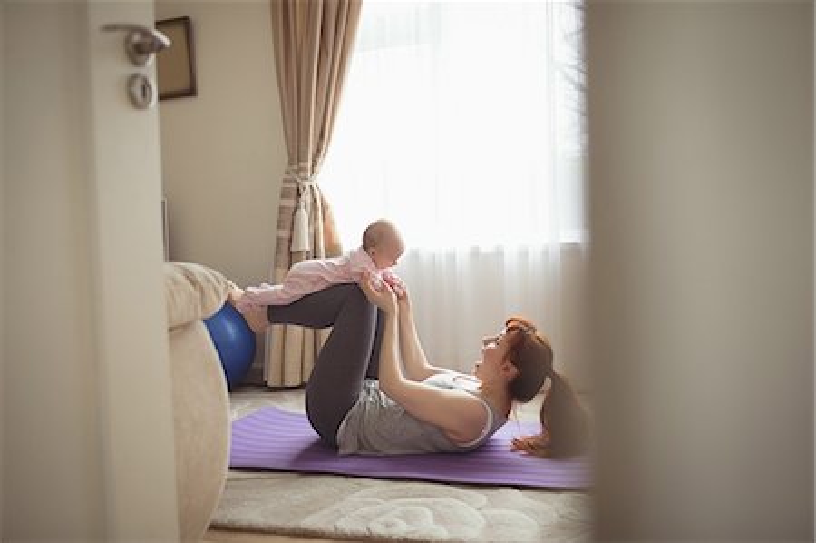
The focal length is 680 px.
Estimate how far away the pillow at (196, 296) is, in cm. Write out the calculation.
Opposite edges: (170, 261), (170, 331)
True span ≈ 11.0 cm
Apparent span = 331 - 261 = 70 px
Distance = focal length * true span / apparent span = 680 * 11.0 / 70 = 106.9 cm
